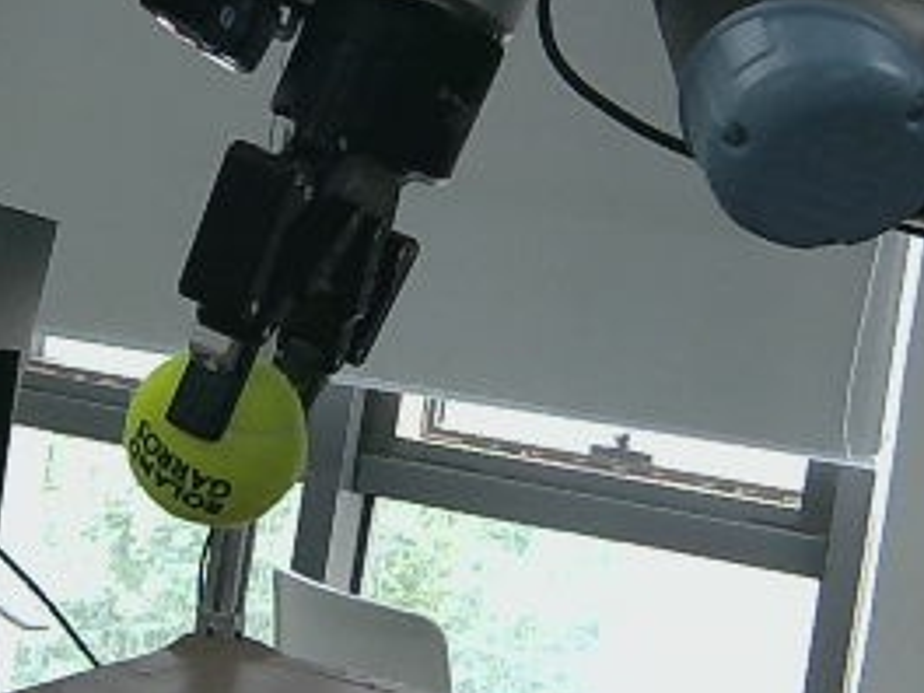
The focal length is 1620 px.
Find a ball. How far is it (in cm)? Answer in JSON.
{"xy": [229, 481], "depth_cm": 60.6}
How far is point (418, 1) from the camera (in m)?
0.578
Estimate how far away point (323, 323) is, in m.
0.615
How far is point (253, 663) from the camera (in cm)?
130.9
